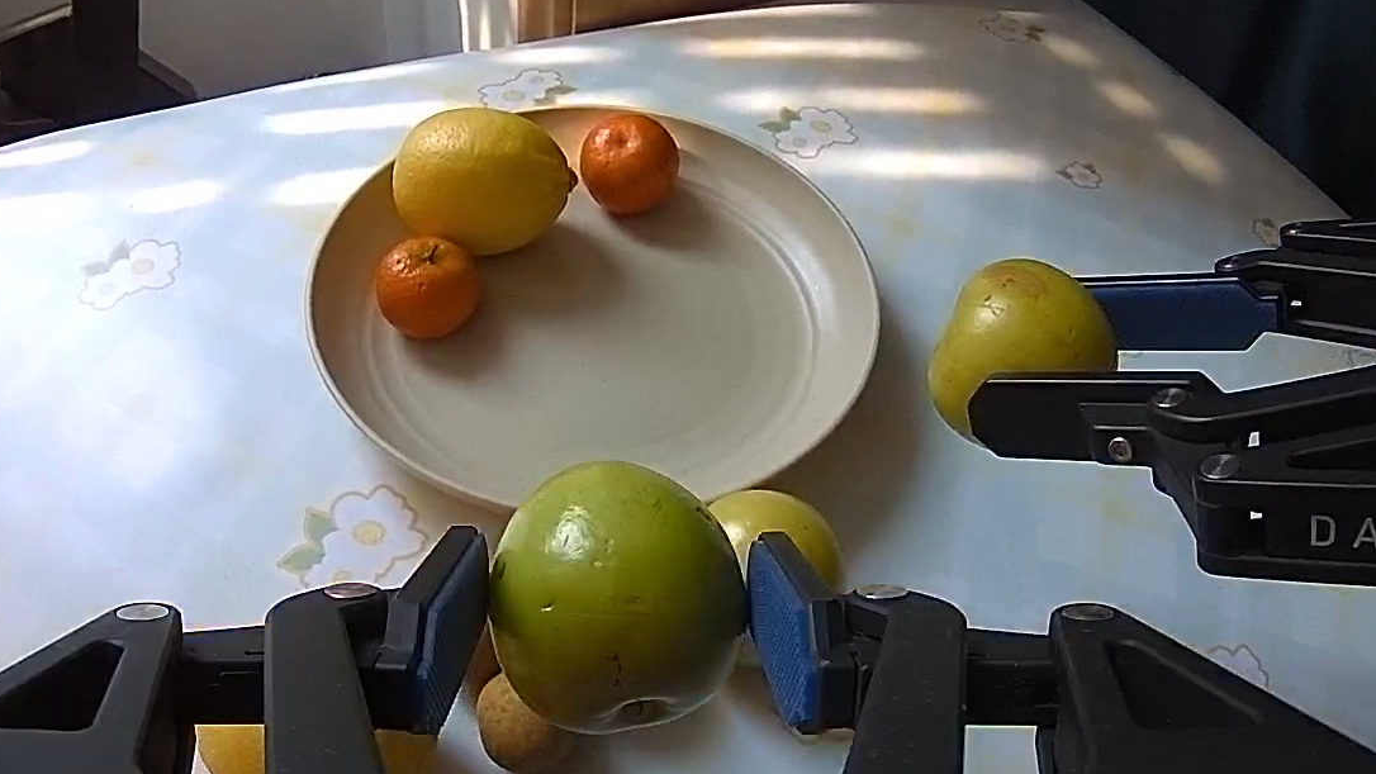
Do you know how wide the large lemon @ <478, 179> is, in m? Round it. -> 0.06 m
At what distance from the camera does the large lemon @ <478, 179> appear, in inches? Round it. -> 13 in
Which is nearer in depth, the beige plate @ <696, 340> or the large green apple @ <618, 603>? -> the large green apple
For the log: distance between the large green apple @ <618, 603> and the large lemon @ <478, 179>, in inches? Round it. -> 8 in
